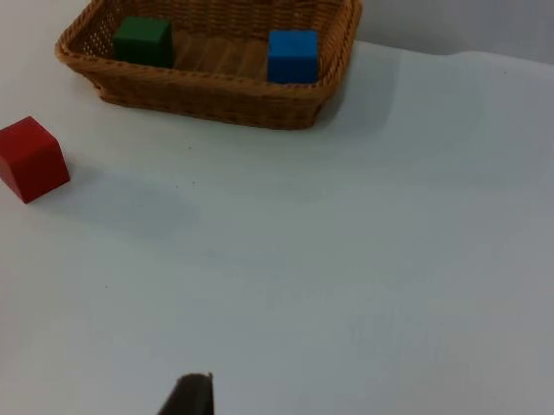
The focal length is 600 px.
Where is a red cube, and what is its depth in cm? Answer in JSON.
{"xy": [27, 159], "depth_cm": 52.8}
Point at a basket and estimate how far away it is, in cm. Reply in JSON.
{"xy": [211, 98], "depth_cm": 59.9}
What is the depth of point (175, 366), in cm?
44.1
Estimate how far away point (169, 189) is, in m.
0.564
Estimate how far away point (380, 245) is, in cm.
51.4
